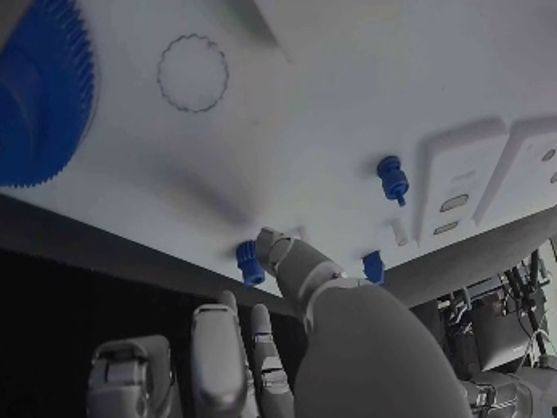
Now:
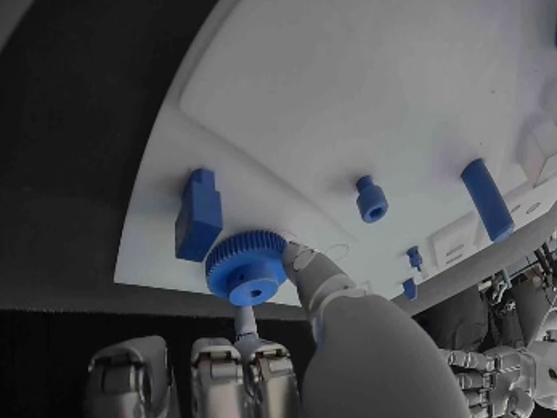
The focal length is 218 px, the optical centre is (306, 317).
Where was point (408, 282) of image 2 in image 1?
[370, 257]
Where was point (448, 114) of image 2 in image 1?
out of view
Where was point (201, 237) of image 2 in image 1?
moved
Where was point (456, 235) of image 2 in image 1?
[472, 153]
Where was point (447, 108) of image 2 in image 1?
out of view
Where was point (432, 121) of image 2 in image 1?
out of view
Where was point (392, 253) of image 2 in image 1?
[348, 143]
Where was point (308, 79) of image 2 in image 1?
out of view
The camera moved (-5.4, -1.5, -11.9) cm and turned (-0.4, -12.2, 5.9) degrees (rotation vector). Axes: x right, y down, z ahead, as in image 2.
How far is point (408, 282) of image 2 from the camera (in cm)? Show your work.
In image 1: (370, 257)
Lens distortion: too large to triangulate
Estimated depth ≈ 30.0 cm
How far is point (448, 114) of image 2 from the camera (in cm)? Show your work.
In image 1: out of view, so can't triangulate
Estimated depth ≈ 5.7 cm
